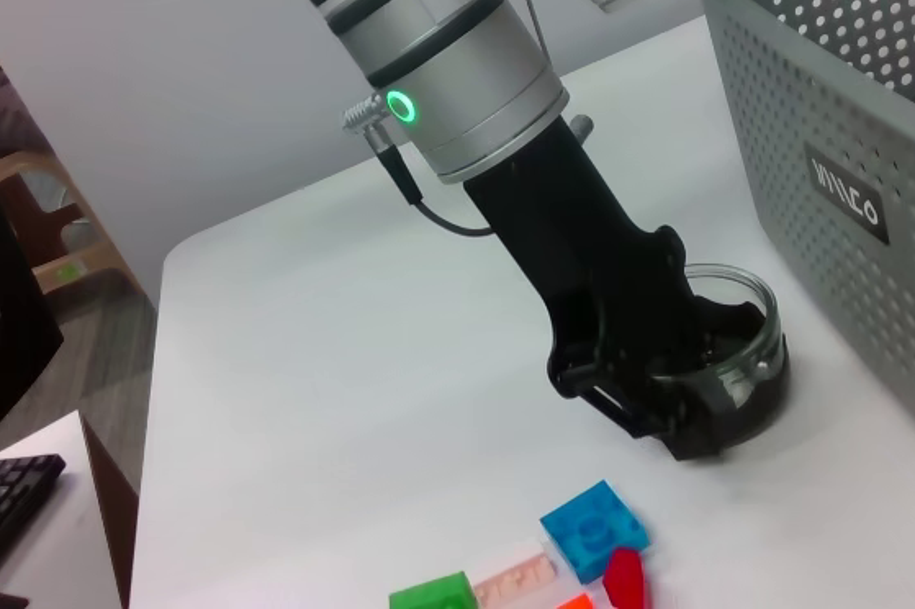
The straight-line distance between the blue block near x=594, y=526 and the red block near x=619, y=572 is 2.7 cm.
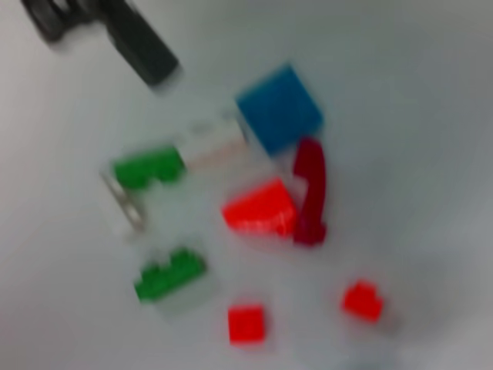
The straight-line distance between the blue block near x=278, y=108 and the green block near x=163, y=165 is 6.1 cm.
